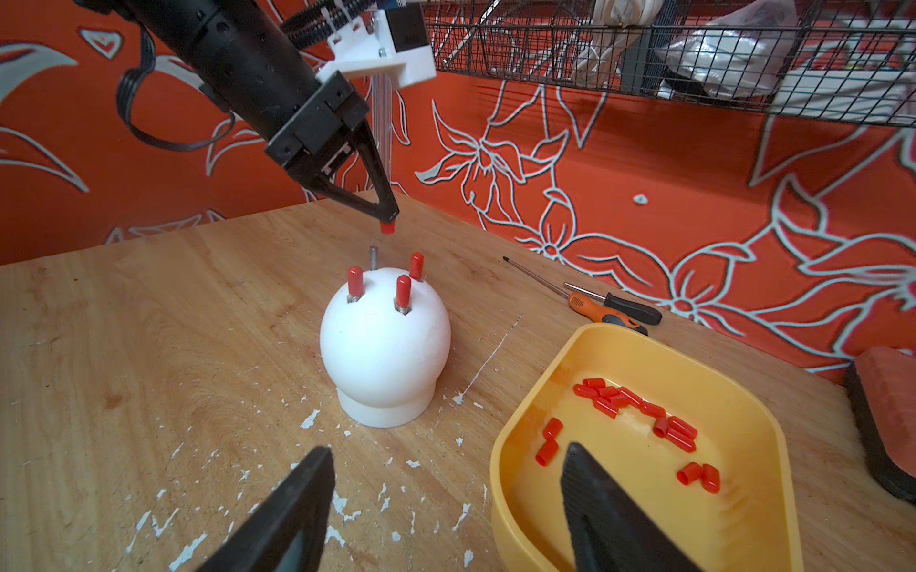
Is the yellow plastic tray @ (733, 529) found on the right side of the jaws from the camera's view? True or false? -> True
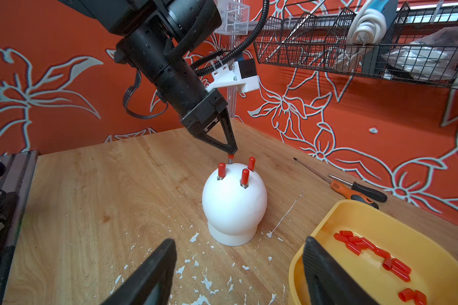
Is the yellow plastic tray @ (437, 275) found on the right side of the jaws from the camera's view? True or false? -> True
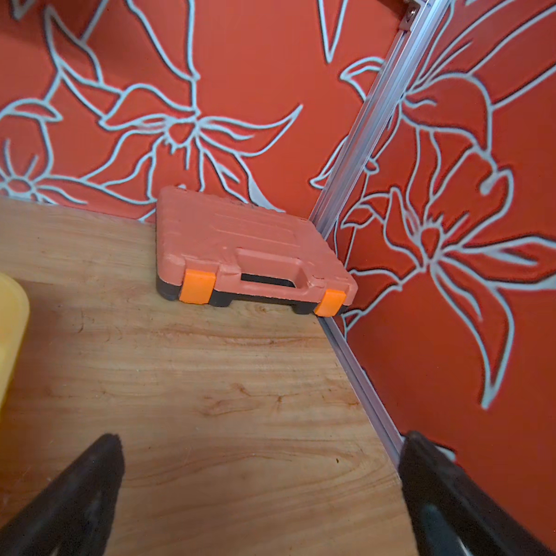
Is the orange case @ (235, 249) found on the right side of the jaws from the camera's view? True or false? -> False
